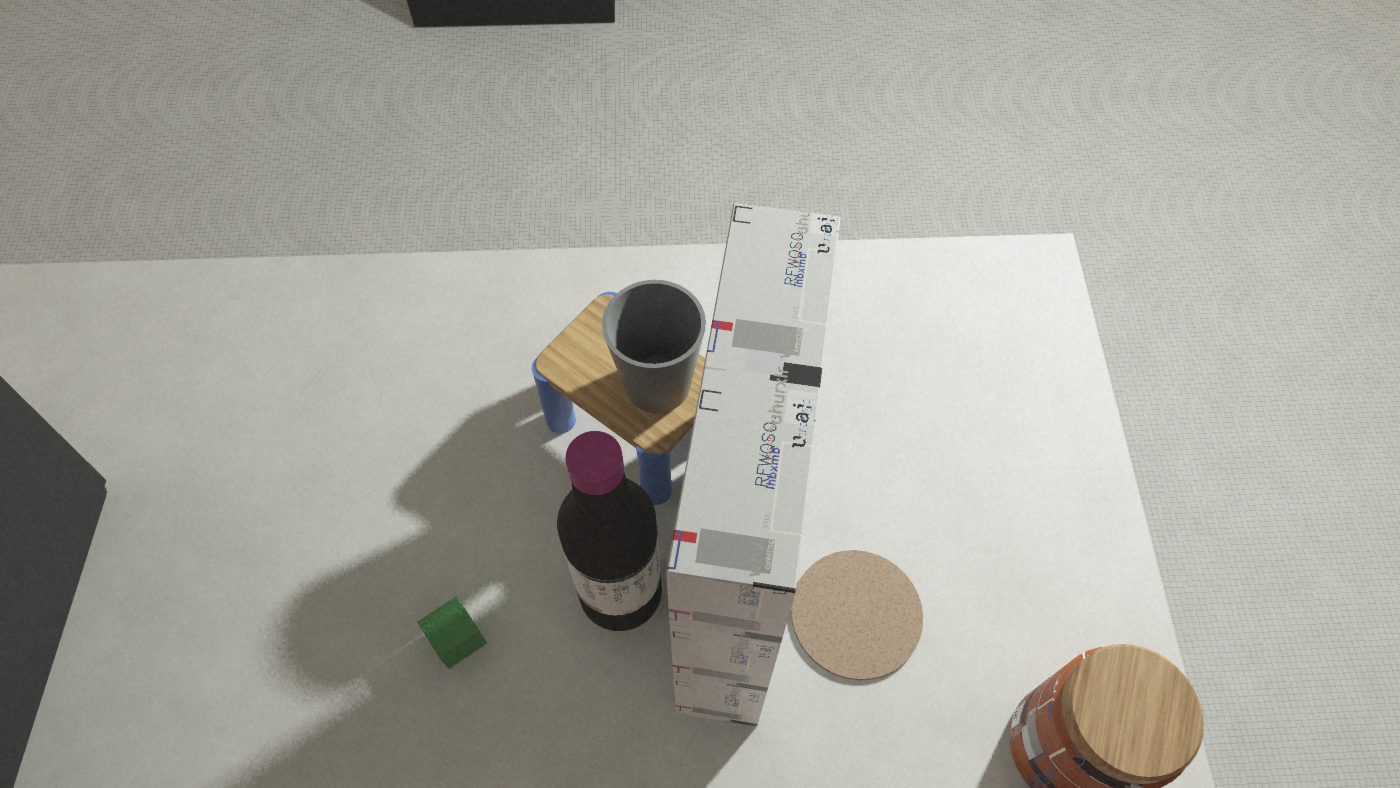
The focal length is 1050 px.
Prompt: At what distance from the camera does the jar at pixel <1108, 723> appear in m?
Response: 0.595m.

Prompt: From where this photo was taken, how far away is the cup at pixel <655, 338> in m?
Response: 0.727m.

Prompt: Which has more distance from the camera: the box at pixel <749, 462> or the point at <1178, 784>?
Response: The point at <1178, 784>.

